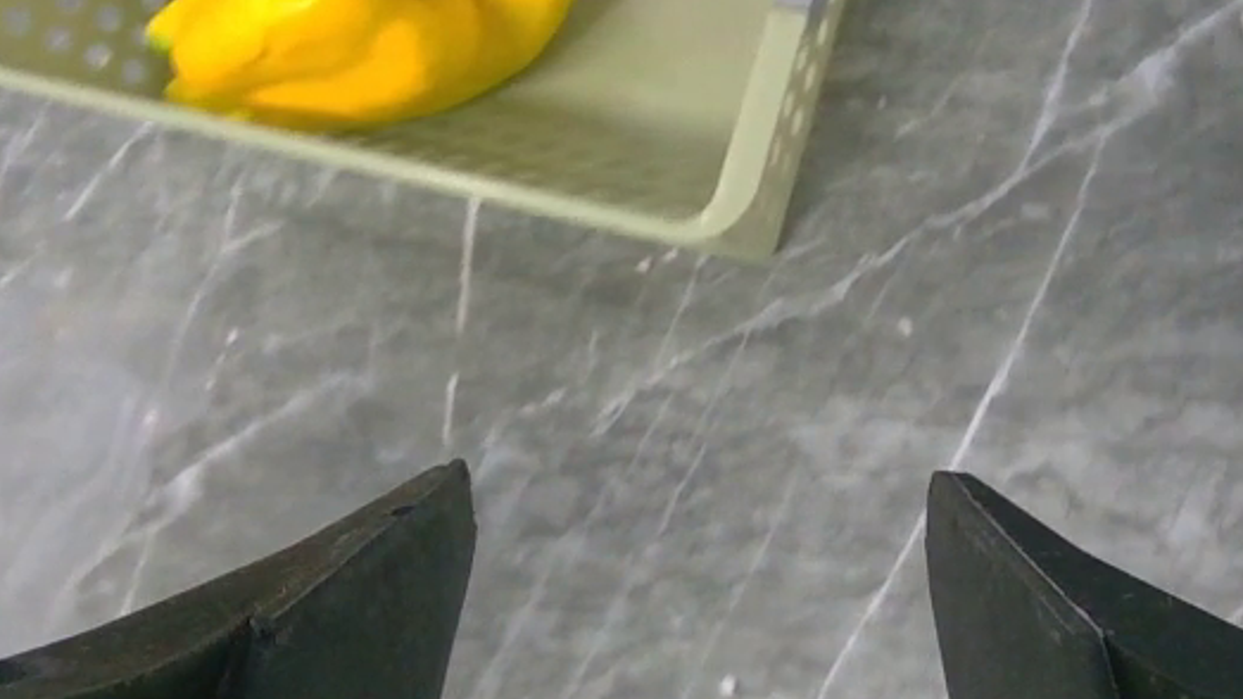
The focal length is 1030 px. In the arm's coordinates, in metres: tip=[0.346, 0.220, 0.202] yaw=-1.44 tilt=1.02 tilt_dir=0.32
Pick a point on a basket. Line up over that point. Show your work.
Basket: pixel (640, 141)
Going straight down, the gripper lands at: (899, 490)
Gap right in the image ~ -0.088 m
Gap up in the image ~ 0.121 m
Image right, in the arm's axes = (cos(yaw), sin(yaw)) = (cos(-1.44), sin(-1.44)) = (0.130, -0.991)
Image up, in the arm's axes = (-sin(yaw), cos(yaw)) = (0.991, 0.130)
Move = gap right * image right + gap up * image up = -0.088 * (0.130, -0.991) + 0.121 * (0.991, 0.130) = (0.108, 0.103) m
Target = tip + move = (0.346, 0.220) + (0.108, 0.103) = (0.454, 0.323) m
Distance to move = sqrt(0.108**2 + 0.103**2) = 0.149 m
Already lined up (within 0.02 m)? 0.149 >= 0.02, so no
